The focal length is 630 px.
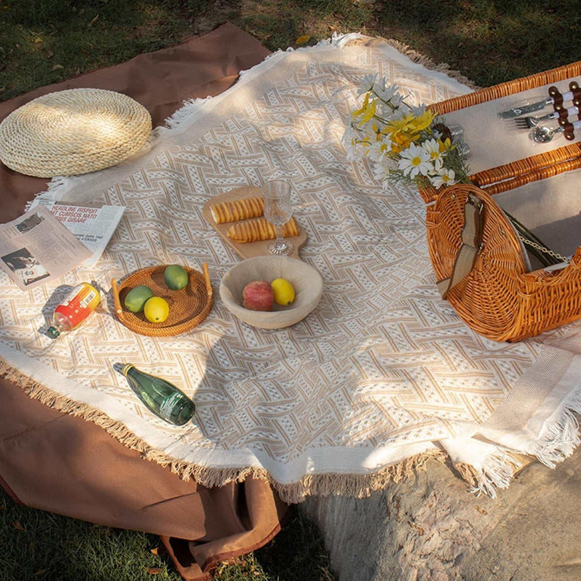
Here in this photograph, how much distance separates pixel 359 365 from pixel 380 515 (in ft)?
1.42

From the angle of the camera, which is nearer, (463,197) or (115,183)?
(463,197)

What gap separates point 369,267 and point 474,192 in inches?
29.3

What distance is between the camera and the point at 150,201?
2594 mm

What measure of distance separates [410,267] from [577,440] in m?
0.90

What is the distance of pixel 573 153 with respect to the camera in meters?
2.00

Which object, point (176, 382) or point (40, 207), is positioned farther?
point (40, 207)

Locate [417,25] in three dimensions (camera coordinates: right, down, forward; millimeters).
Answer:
(806, -1681, 4004)

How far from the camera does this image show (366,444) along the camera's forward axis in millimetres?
1679

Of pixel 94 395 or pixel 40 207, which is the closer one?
pixel 94 395

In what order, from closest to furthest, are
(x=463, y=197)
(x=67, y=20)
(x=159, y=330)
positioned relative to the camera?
(x=463, y=197), (x=159, y=330), (x=67, y=20)

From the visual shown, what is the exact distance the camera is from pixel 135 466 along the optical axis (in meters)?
1.83

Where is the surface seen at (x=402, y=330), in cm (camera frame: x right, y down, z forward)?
(34, 12, 193)

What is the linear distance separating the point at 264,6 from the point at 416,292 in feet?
9.56

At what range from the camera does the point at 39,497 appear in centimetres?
183

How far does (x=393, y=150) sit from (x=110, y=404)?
113 centimetres

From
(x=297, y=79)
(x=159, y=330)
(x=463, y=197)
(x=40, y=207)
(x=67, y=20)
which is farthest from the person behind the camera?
(x=67, y=20)

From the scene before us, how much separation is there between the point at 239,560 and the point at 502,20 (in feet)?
11.8

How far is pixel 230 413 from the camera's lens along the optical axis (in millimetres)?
1931

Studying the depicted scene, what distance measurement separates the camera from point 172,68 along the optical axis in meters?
3.32

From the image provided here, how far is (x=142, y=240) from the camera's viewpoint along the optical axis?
2.47m

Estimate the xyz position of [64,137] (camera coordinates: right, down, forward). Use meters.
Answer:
(-0.96, -0.65, 2.68)

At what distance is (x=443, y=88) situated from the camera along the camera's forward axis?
308 cm
